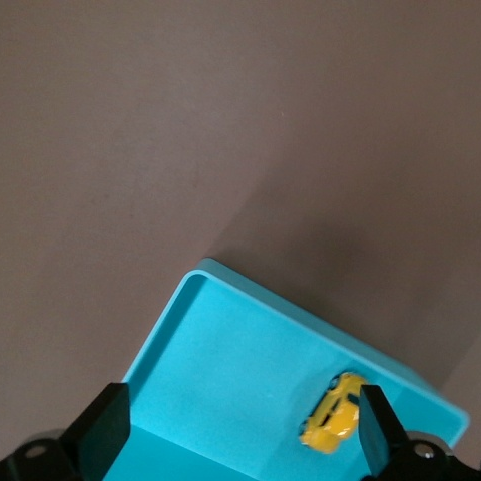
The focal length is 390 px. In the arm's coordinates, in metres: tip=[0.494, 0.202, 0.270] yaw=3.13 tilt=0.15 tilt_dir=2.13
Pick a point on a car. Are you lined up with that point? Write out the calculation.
Car: at (332, 425)
Spot straight below the gripper: (240, 247)
Gap right in the picture ≈ 0.093 m
Gap up in the picture ≈ -0.193 m
Picture right, in the arm's axes = (cos(yaw), sin(yaw)) = (cos(3.13), sin(3.13)) = (-1.000, 0.012)
Picture up, in the arm's axes = (-sin(yaw), cos(yaw)) = (-0.012, -1.000)
Move = gap right × picture right + gap up × picture up = 0.093 × (-1.000, 0.012) + (-0.193) × (-0.012, -1.000) = (-0.091, 0.194) m
New position = tip + move = (0.494, 0.202) + (-0.091, 0.194) = (0.403, 0.396) m
Length of the move = √((-0.091)² + 0.194²) = 0.214 m
Lined up (within 0.02 m)? 0.214 ≥ 0.02, so no
